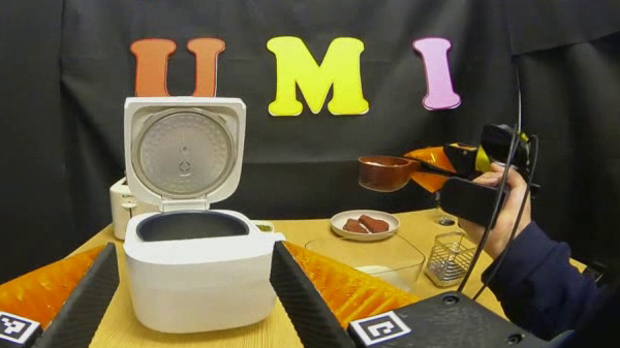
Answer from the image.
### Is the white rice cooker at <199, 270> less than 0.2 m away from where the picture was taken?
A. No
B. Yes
A.

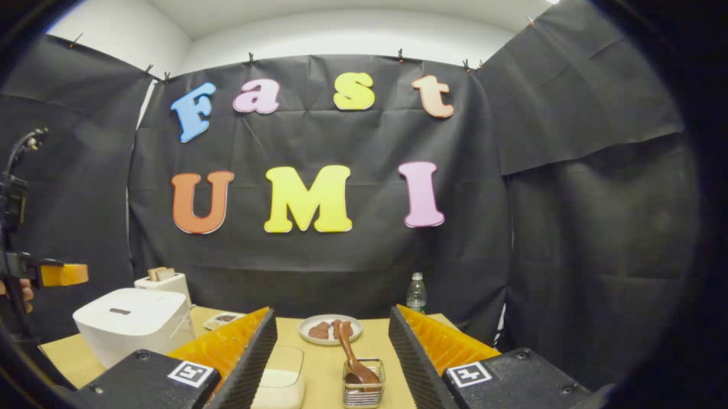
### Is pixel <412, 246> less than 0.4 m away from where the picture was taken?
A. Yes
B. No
B.

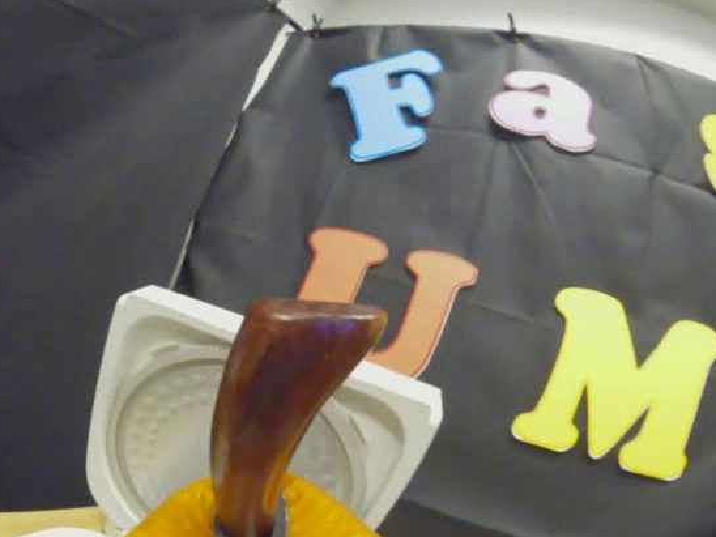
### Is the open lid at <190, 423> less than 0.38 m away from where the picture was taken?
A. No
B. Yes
B.

